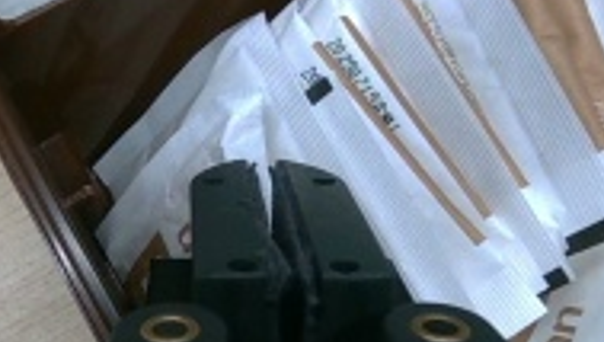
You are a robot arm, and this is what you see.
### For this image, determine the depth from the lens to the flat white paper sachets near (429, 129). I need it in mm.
117mm

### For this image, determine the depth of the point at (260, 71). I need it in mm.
122mm

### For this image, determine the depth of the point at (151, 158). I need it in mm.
129mm

